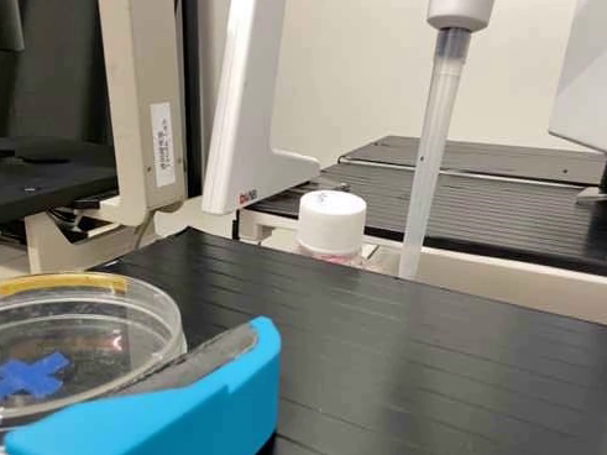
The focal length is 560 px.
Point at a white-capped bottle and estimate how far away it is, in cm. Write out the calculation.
Location: (331, 225)
Endpoints: (298, 222), (364, 229)
Size in pixels = √((364 - 298)² + (229 - 222)²) = 66 px
Actual size ≈ 4.0 cm
Distance = focal length · actual size / size in pixels = 560 · 4.0 / 66 = 33.9 cm
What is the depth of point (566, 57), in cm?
58.5
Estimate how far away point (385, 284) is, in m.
0.282
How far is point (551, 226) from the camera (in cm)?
42.3
